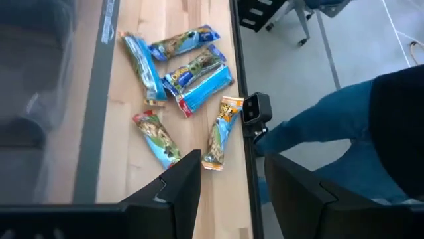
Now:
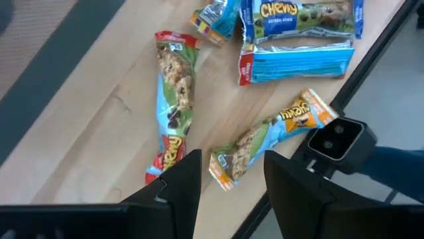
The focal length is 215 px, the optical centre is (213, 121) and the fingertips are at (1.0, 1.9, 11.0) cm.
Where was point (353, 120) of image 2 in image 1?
[252, 95]
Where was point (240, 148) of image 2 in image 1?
[211, 145]
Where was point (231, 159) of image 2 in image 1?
[211, 153]
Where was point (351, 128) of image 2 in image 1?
[253, 98]
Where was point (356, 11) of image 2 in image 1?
[214, 51]
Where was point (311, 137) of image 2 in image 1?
[243, 116]
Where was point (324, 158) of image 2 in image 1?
[255, 121]
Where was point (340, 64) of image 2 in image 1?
[226, 76]
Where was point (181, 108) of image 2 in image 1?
[168, 144]
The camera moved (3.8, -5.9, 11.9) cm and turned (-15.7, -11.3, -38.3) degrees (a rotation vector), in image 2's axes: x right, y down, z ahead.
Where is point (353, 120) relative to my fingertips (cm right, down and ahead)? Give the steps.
In image 1: (252, 95)
Lens distortion: small
Corrected for the turn = (252, 95) rotated by (15.7, 11.3, 38.3) degrees = (328, 82)
Shift in y = 82 − 120 = -38 px
Pixels from centre = 82 − 121 = -39 px
Depth = (focal length × move down − pixels from centre × move ahead) / shift = (215 × (-5.9) − (-39) × 11.9) / (-38) = (-1268.5 − (-464.1)) / (-38) = -804.4 / (-38) = 21.2 cm
Right of the camera = (x − centre x) × depth / focal length = (353 − 213) × 21.2 / 215 = 13.8 cm
Down from the camera = (y − centre y) × depth / focal length = (120 − 121) × 21.2 / 215 = -0.1 cm
Offset = (right, down, depth) − fingertips = (13.8, -0.1, 21.2) − (1.0, 1.9, 11.0) = (12.8, -2.0, 10.2) cm
If I closed now, would that point be between the fingertips? no
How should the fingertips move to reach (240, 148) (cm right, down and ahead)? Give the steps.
In image 1: (211, 145)
Lens distortion: small
Corrected for the turn = (211, 145) rotated by (15.7, 11.3, 38.3) degrees = (256, 97)
Shift in y = 97 − 148 = -51 px
Pixels from centre = 97 − 121 = -24 px
Depth = (focal length × move down − pixels from centre × move ahead) / shift = (215 × (-5.9) − (-24) × 11.9) / (-51) = (-1268.5 − (-285.6)) / (-51) = -982.9 / (-51) = 19.3 cm
Right of the camera = (x − centre x) × depth / focal length = (240 − 213) × 19.3 / 215 = 2.4 cm
Down from the camera = (y − centre y) × depth / focal length = (148 − 121) × 19.3 / 215 = 2.4 cm
Offset = (right, down, depth) − fingertips = (2.4, 2.4, 19.3) − (1.0, 1.9, 11.0) = (1.4, 0.5, 8.3) cm
If I closed now, would that point be between the fingertips? no
